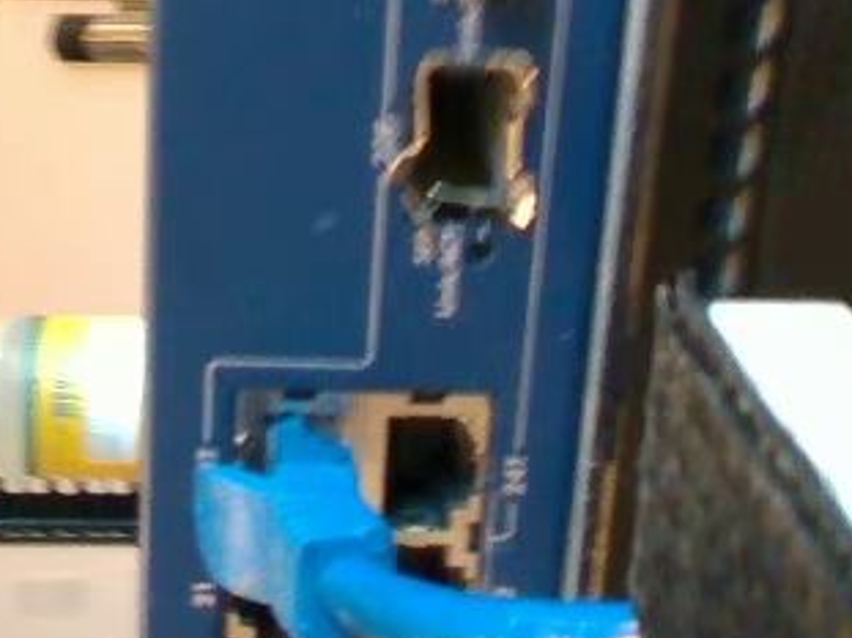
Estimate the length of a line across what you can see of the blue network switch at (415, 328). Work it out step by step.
Physical size ≈ 4.3 cm
Edge pixels: (152, 320), (601, 334)
Size in the image = √((601 - 152)² + (334 - 320)²) = 449 px
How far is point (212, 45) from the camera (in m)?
0.149
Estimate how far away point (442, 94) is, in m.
0.150
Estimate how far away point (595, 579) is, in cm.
16.1
